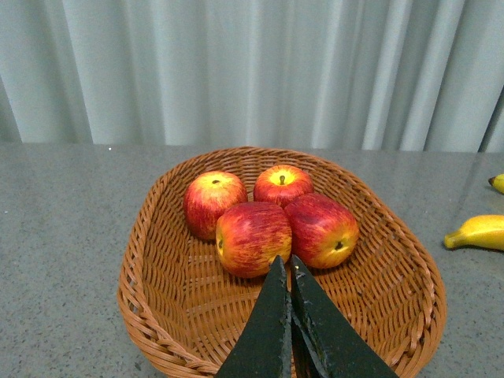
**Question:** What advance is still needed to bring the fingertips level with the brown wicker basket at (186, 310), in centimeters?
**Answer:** 10.0 cm.

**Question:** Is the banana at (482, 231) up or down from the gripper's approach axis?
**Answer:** Down.

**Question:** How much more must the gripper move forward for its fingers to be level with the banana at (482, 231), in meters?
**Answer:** 0.207 m.

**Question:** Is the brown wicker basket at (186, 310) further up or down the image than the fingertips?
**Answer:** Down.

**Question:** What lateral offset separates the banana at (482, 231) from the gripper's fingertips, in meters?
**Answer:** 0.254 m to the right.

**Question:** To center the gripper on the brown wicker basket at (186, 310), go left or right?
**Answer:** Left.

